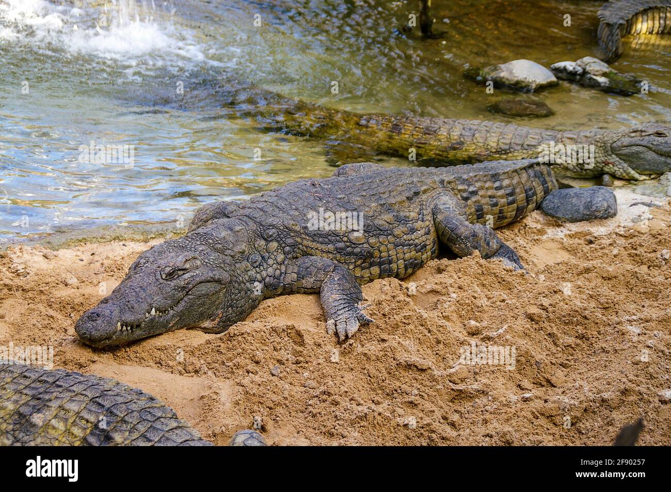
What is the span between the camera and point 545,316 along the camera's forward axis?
3.94 m

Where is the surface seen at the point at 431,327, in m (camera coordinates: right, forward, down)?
(0.64, 3.91, 0.55)

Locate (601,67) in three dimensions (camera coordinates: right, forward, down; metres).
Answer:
(4.68, 10.21, -3.14)

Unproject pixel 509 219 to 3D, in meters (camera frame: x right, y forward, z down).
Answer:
(1.74, 5.82, -0.26)

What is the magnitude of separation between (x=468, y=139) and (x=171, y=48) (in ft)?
20.3

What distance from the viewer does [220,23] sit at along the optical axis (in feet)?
39.7

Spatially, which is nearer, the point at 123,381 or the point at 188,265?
the point at 123,381

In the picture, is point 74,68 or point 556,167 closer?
point 556,167

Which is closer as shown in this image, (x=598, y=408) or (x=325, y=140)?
(x=598, y=408)

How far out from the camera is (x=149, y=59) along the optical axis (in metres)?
10.3

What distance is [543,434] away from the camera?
2959 millimetres

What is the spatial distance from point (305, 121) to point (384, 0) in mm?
6894

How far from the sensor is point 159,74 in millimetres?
9688

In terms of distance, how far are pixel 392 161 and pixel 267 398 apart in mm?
4928

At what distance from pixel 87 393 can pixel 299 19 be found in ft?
37.3

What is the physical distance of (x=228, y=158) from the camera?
7.20 meters

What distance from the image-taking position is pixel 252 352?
3.73 m

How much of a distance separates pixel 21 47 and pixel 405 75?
6705mm

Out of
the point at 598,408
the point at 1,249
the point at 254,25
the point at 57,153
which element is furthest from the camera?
the point at 254,25

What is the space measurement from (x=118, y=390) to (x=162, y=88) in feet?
24.0

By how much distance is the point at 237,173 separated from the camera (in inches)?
268

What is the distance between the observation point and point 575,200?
584cm

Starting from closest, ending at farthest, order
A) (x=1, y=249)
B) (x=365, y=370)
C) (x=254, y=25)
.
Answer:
1. (x=365, y=370)
2. (x=1, y=249)
3. (x=254, y=25)
